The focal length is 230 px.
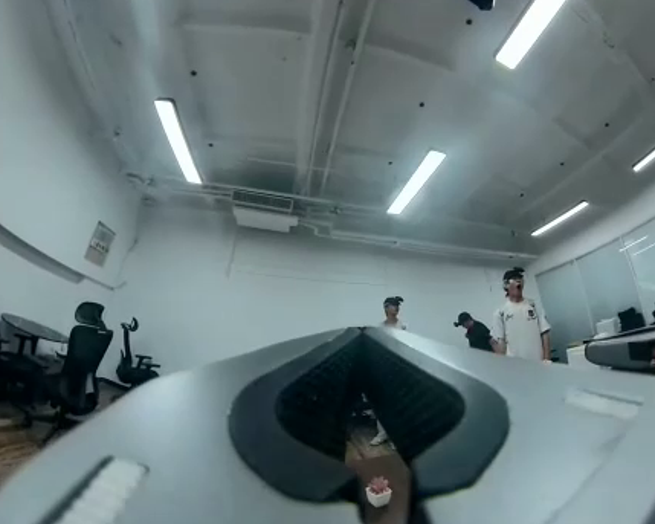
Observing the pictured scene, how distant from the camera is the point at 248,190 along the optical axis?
294.3cm

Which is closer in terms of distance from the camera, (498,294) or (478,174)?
(478,174)

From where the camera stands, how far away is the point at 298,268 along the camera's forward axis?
381.7 cm

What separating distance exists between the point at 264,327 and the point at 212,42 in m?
3.596

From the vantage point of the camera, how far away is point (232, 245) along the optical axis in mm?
3758

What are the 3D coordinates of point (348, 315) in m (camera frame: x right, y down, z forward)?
(0.329, 0.863, 3.712)

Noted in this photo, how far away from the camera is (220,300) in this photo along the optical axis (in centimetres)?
348.7

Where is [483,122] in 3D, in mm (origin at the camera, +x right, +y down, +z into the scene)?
(2008, -1768, 2207)

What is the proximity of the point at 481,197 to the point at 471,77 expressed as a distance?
2.663 meters

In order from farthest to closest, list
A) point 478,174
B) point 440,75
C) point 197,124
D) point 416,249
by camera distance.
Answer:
1. point 416,249
2. point 478,174
3. point 197,124
4. point 440,75

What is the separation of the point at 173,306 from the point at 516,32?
16.106 feet

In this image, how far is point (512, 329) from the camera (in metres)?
1.711

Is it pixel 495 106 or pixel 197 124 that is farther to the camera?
pixel 197 124

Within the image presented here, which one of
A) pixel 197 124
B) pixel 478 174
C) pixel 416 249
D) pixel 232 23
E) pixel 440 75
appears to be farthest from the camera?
pixel 416 249

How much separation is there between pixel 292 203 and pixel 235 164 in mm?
1081

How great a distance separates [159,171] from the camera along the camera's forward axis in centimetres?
319.6

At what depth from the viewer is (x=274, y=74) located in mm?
1884

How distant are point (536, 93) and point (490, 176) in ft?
5.435

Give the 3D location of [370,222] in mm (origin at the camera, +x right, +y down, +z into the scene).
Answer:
(773, -719, 4096)

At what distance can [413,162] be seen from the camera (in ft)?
10.048

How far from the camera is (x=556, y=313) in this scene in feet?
12.058

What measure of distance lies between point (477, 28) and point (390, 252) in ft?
11.749

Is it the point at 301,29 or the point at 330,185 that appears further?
the point at 330,185
